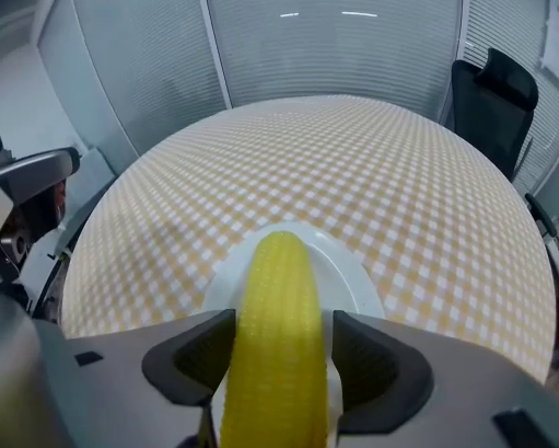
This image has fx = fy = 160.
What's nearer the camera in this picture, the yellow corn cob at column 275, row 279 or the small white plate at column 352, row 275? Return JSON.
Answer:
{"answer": "yellow corn cob"}
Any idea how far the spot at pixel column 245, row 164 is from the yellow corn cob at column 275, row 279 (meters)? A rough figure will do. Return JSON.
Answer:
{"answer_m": 0.24}
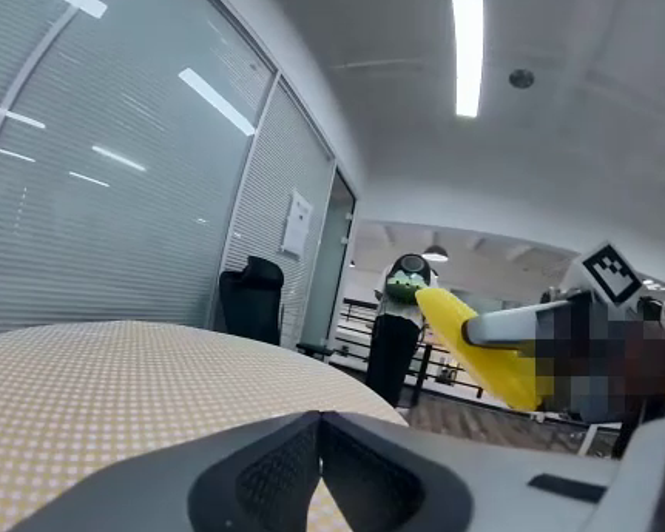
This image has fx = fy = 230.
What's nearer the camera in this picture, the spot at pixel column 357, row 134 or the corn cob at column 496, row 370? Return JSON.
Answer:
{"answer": "corn cob at column 496, row 370"}
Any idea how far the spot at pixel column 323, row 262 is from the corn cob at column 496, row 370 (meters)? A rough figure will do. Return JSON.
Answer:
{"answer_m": 2.58}
